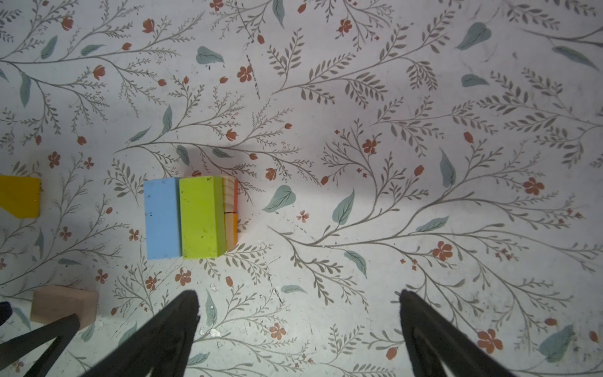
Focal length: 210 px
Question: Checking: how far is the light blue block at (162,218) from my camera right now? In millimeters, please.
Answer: 169 millimeters

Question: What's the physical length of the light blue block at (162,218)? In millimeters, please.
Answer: 60 millimeters

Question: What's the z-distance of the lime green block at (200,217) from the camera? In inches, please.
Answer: 6.5 inches

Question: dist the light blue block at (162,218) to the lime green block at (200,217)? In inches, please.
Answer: 1.3 inches

